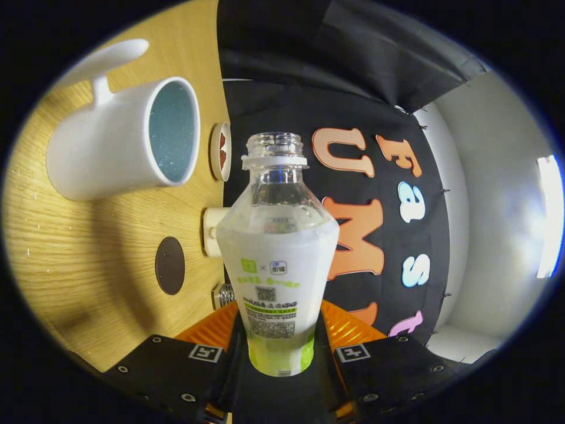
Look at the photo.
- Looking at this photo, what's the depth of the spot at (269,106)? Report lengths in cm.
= 81.9
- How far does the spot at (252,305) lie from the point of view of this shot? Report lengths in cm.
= 8.5
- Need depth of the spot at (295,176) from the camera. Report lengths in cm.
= 8.9
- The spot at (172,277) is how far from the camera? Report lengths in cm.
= 23.6
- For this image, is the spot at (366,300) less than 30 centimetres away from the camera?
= No
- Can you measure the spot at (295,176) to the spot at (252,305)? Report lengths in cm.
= 7.6
